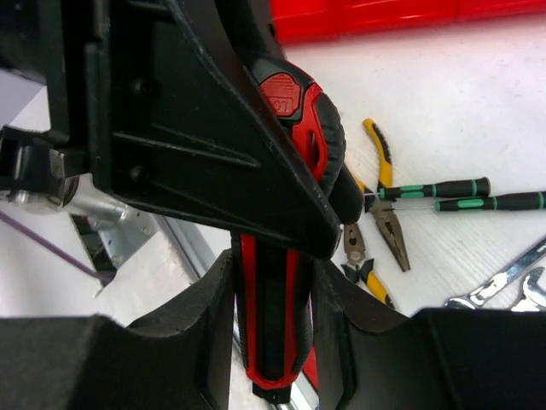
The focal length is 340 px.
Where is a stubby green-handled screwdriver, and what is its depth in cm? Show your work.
Location: (463, 188)
Endpoints: (379, 191), (489, 187)
Apparent size = √((489 − 379)² + (191 − 187)²) = 110 px
Physical size ≈ 9.9 cm
Depth = focal length × physical size / apparent size = 340 × 9.9 / 110 = 30.6 cm
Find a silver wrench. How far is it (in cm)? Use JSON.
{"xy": [473, 301], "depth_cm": 30.4}
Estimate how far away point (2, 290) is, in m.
0.539
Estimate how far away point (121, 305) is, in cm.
44.3
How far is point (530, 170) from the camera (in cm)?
30.9
